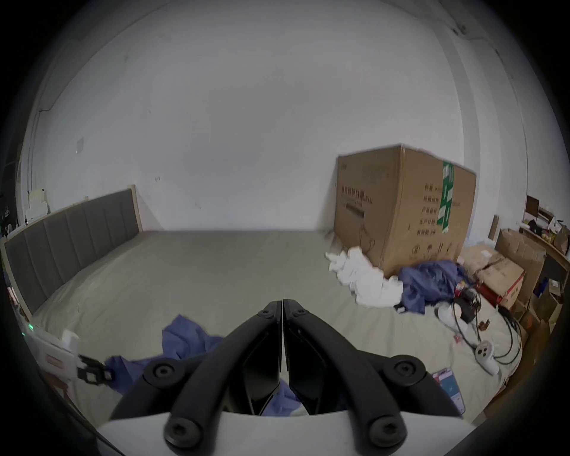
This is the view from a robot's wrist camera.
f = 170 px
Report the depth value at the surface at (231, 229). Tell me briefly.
Its depth is about 1097 mm.

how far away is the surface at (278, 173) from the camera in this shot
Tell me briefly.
1000 mm, roughly.

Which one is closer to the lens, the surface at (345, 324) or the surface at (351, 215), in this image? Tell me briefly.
the surface at (345, 324)

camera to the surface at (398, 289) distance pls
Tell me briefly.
About 437 mm.

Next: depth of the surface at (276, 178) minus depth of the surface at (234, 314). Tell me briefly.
Just about 589 mm.

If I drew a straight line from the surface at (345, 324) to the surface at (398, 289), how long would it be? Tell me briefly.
It comes to 214 mm.

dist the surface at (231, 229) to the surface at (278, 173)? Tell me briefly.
Approximately 477 mm.

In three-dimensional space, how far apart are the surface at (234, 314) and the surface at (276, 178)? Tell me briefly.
Estimated: 810 mm.

